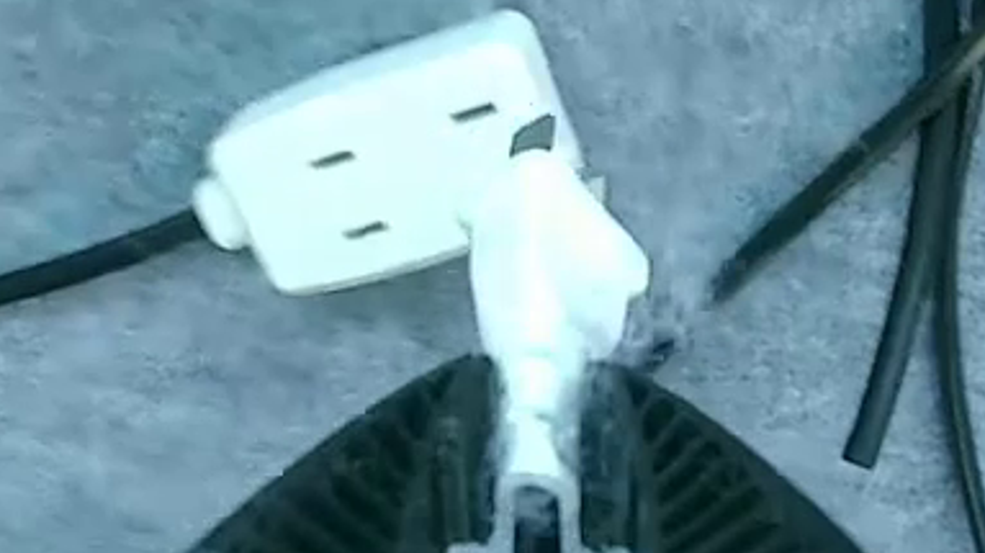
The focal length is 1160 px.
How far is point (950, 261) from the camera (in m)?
0.190
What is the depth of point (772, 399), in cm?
20.6
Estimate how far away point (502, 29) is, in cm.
16.4
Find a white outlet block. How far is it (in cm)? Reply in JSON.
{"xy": [345, 176], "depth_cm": 16.6}
